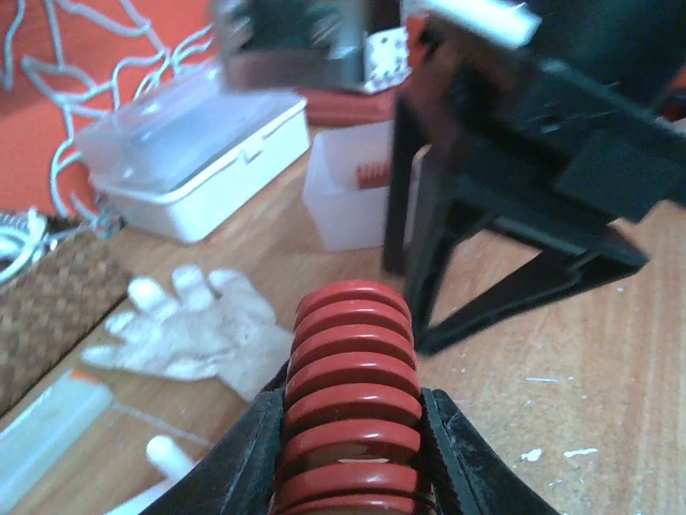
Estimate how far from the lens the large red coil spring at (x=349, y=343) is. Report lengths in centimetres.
~8.6 centimetres
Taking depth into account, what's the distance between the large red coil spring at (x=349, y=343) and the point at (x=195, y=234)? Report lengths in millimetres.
~436 millimetres
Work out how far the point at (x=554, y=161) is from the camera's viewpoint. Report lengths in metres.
~0.098 metres
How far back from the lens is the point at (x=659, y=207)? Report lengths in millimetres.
~393 millimetres
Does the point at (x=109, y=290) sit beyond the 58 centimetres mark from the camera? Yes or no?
No
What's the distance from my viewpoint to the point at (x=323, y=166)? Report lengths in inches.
~18.8 inches
